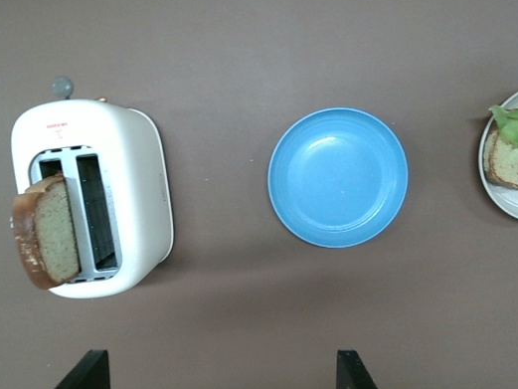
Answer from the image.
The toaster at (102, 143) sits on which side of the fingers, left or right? left
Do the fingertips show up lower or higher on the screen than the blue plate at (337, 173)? lower
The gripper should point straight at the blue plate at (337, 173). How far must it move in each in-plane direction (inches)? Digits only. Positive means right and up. +5.5, +3.3
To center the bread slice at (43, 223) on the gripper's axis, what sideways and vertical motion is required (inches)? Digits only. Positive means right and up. -7.4, +1.3
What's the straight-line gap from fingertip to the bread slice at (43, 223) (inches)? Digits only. 11.2
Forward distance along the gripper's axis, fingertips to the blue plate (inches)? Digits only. 16.1
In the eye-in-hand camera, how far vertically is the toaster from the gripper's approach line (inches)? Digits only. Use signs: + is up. +4.5
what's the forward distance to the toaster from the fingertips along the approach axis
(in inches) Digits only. 10.2
